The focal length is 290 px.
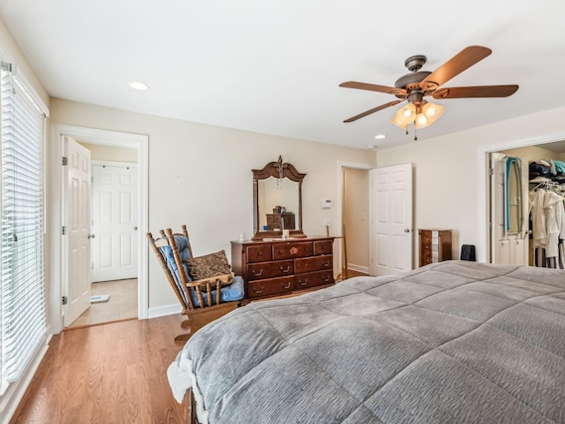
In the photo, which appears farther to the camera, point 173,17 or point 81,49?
point 81,49

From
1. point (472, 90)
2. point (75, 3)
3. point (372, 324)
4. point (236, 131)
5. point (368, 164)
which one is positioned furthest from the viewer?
point (368, 164)

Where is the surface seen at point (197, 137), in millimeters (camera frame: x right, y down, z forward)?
(-1063, -930, 3653)

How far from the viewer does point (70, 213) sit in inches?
121

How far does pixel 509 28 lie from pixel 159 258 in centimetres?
297

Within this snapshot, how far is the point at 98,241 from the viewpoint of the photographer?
4.98 metres

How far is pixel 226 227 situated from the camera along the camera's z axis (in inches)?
150

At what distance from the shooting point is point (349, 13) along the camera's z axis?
1.67m

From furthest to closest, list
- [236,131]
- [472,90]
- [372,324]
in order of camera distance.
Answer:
[236,131]
[472,90]
[372,324]

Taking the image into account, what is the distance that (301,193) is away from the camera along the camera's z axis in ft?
14.5

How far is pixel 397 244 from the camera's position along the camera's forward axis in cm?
477

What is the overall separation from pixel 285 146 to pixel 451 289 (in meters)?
3.21

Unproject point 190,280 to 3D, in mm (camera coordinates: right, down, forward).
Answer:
(-812, 606, 2581)

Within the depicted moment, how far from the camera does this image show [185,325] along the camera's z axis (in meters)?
2.61

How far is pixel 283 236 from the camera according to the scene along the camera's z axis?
13.3 feet

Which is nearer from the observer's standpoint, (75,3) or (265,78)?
(75,3)

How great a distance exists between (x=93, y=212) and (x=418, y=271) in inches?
199

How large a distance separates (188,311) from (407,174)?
3.81m

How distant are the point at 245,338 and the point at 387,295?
80cm

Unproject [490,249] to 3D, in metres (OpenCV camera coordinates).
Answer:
(2.75, 0.50, 3.78)

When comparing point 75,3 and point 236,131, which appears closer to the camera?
point 75,3

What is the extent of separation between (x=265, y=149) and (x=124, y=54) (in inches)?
87.9

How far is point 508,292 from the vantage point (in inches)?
55.8
